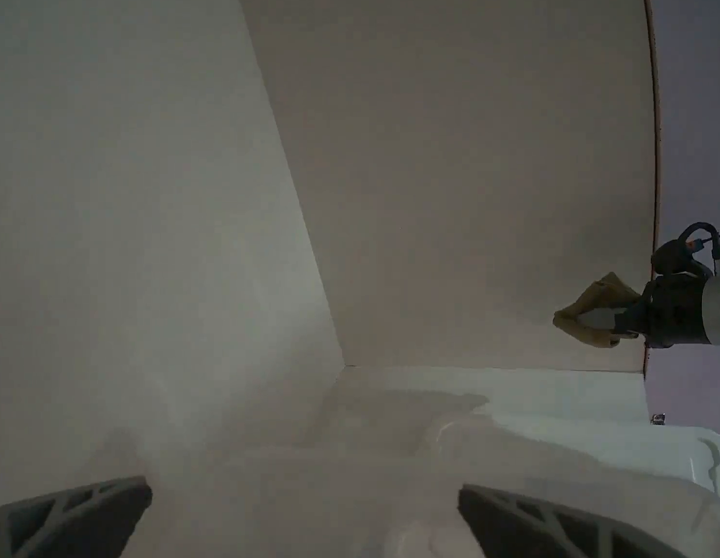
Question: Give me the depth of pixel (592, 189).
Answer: Looking through the camera, pixel (592, 189) is about 65.3 cm away.

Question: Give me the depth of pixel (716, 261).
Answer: Looking through the camera, pixel (716, 261) is about 49.1 cm away.

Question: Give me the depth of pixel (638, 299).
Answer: Looking through the camera, pixel (638, 299) is about 55.4 cm away.

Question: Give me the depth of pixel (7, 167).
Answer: Looking through the camera, pixel (7, 167) is about 35.8 cm away.

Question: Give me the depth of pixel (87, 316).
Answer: Looking through the camera, pixel (87, 316) is about 42.0 cm away.

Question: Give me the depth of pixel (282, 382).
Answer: Looking through the camera, pixel (282, 382) is about 72.9 cm away.

